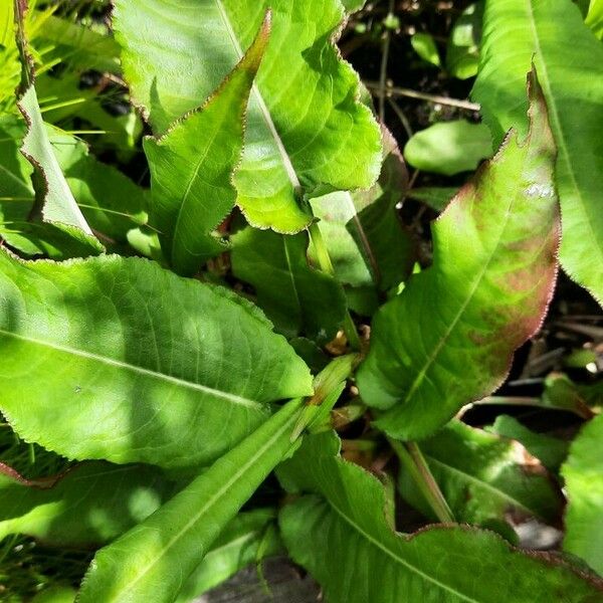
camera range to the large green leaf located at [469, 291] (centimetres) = 37.8
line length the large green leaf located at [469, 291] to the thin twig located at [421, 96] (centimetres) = 18.3
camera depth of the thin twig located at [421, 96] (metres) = 0.533
